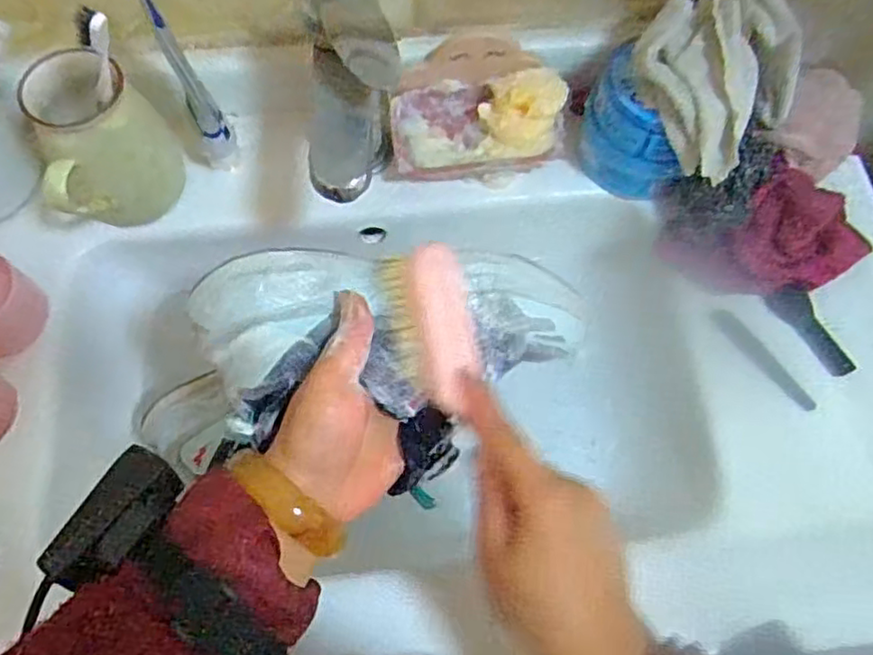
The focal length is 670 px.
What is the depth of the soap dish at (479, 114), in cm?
52.9
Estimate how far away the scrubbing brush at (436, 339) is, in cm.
37.2
